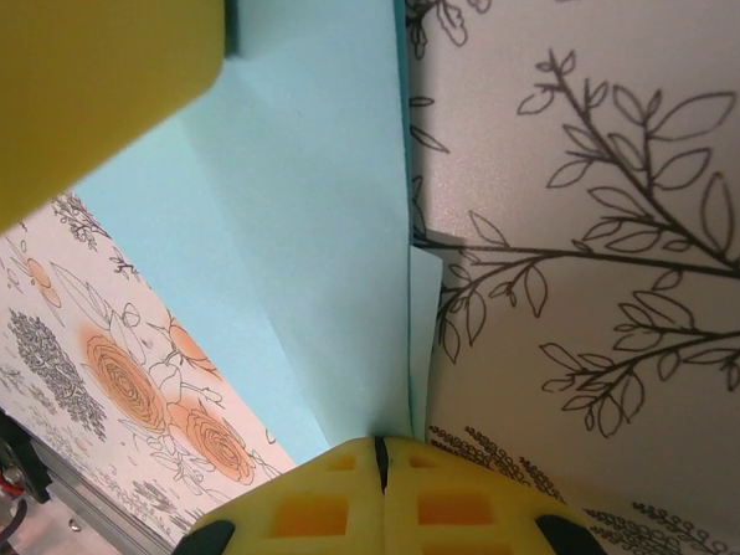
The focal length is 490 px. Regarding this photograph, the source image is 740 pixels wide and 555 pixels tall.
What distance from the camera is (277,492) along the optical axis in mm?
70

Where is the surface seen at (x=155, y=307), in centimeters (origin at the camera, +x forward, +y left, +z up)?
(12.0, 5.3, -0.7)

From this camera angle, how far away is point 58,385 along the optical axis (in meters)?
0.202

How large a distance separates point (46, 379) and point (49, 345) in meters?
0.033

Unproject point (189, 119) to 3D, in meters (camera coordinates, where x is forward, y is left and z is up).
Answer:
(0.079, 0.029, 0.026)

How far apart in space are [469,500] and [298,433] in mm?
49

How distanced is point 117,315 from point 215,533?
0.092 meters

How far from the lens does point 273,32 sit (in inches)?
2.42

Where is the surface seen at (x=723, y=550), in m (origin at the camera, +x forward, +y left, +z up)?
(0.063, -0.047, -0.036)

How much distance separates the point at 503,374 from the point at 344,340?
2.8 cm

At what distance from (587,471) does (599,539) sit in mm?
15

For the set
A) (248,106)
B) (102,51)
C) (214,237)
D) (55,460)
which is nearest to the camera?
(102,51)

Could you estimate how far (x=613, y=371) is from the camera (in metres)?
0.060

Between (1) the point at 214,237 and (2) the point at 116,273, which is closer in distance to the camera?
(1) the point at 214,237

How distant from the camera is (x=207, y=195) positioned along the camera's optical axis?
0.087 metres

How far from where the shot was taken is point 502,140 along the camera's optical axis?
0.177ft

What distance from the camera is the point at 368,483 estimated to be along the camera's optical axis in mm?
71

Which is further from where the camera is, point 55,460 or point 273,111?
point 55,460

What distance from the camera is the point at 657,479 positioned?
64mm

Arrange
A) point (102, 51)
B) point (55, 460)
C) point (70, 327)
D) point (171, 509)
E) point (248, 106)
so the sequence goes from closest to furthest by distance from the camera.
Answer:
point (102, 51), point (248, 106), point (70, 327), point (171, 509), point (55, 460)

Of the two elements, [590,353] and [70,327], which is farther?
[70,327]

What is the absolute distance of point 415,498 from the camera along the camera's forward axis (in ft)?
0.224

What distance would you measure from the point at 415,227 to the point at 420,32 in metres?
0.024
